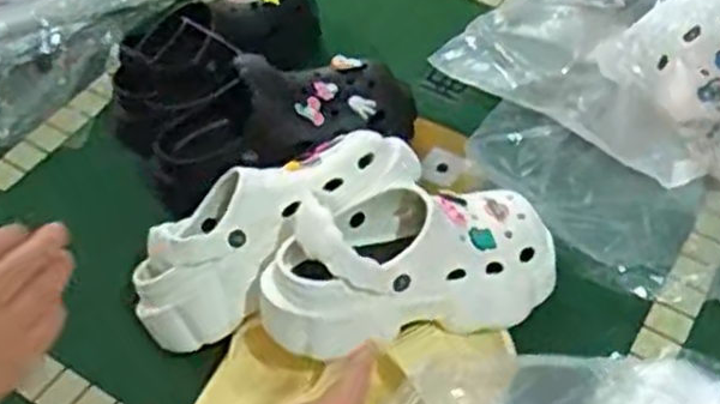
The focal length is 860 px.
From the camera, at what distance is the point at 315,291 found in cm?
63.6

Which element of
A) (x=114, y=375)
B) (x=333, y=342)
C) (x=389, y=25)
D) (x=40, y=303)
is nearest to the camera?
(x=40, y=303)

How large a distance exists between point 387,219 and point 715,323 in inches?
12.08

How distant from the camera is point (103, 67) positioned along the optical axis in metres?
0.971

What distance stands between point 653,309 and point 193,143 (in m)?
0.451

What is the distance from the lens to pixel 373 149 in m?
0.749

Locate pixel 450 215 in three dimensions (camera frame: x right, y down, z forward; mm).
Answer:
(74, 11, 697)

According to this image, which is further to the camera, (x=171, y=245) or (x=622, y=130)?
(x=622, y=130)

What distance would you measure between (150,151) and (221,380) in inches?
9.83

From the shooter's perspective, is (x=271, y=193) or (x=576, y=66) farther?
(x=576, y=66)

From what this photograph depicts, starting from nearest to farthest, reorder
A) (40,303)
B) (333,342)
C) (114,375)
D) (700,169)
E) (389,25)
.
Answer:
(40,303) < (333,342) < (700,169) < (114,375) < (389,25)

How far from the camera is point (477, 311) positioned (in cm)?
70.4

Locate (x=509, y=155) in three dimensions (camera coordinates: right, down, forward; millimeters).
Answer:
(151, -47, 860)

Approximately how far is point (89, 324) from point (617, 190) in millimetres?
565

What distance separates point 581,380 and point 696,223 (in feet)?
0.769

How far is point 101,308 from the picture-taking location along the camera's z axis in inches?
36.66

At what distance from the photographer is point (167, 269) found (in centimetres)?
70.1

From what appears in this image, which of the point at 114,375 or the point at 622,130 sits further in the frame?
the point at 114,375

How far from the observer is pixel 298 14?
0.943 metres

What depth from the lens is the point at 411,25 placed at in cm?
103.8

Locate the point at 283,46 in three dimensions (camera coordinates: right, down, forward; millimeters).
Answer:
(-80, -165, 924)

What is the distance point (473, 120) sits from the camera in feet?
3.073

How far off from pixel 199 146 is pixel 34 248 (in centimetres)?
28.8
